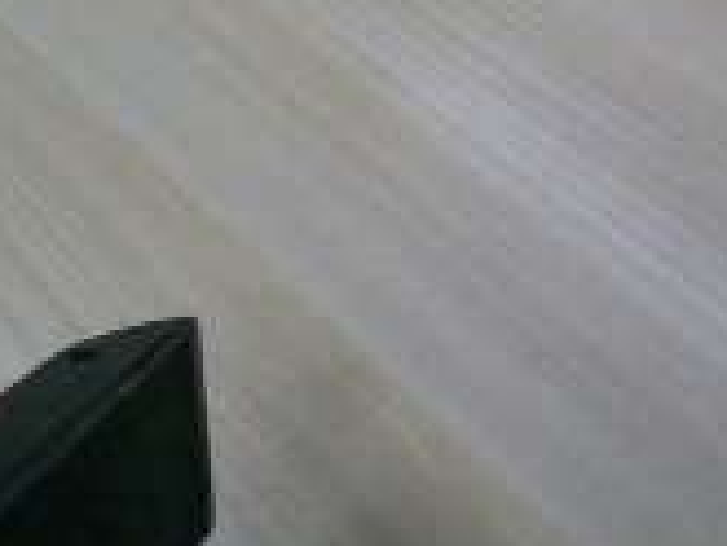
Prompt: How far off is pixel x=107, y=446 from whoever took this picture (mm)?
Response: It's 76 mm away.

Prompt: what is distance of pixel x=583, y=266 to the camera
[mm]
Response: 121 mm from the camera.

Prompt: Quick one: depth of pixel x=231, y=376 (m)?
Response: 0.126 m, roughly.

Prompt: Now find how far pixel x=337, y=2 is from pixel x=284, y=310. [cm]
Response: Roughly 5.2 cm in a straight line.

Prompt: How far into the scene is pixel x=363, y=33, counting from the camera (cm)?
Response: That's 14.7 cm.

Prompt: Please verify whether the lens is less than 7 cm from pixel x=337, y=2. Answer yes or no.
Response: no

